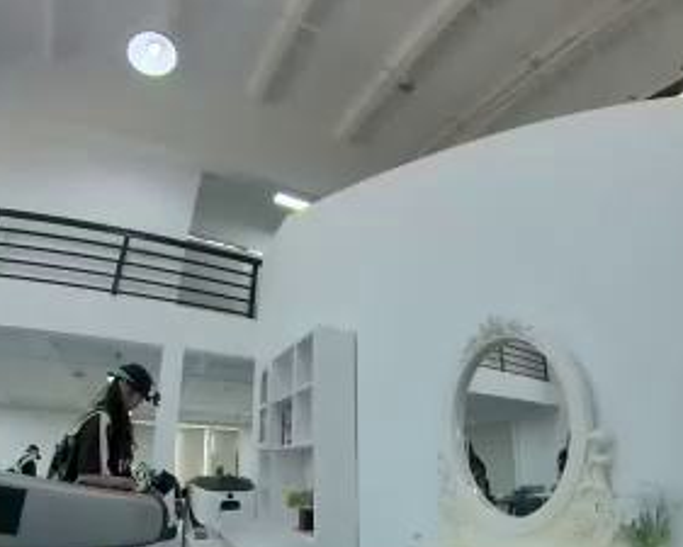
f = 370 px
depth of the spot at 499,215	4 ft
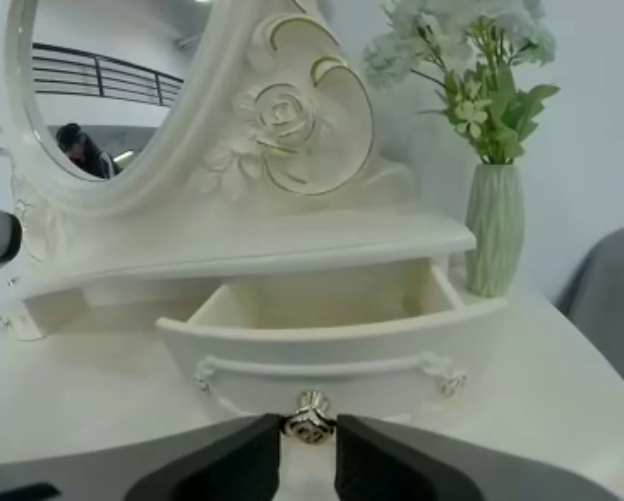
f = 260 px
depth of the spot at 112,74	9 ft
